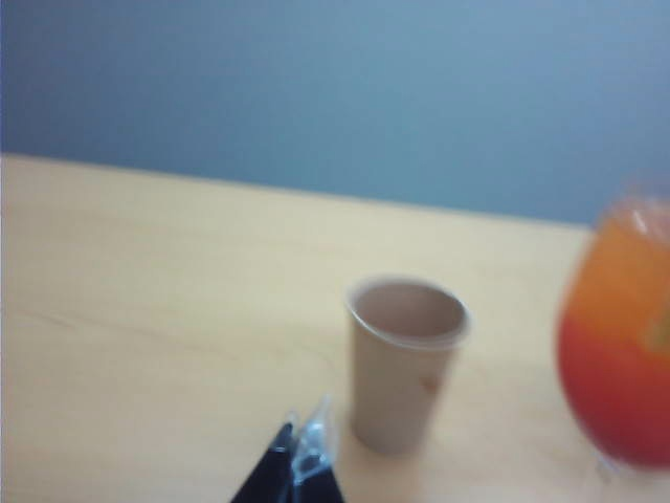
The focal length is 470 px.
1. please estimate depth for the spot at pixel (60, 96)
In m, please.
0.686 meters.
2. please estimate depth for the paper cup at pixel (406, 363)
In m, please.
0.261 meters.
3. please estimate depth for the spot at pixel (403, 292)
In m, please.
0.320 meters.
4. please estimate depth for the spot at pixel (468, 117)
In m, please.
0.678 meters.
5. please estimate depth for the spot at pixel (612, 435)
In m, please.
0.176 meters.
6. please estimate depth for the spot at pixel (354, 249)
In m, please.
0.574 meters.
